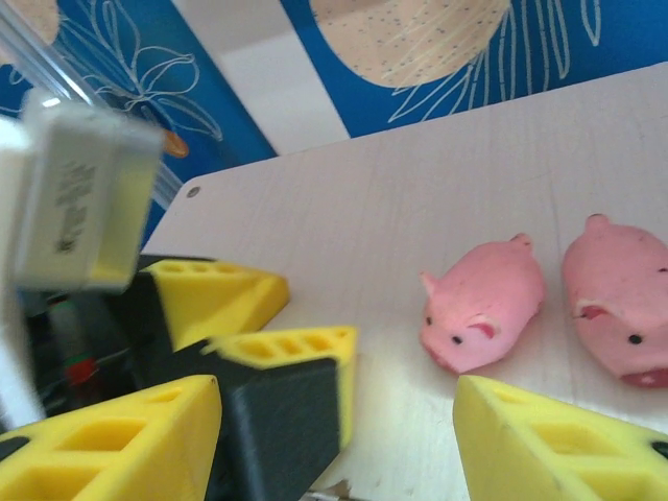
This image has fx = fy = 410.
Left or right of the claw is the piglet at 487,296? Right
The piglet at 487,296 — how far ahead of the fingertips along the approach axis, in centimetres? Approximately 3.8 centimetres
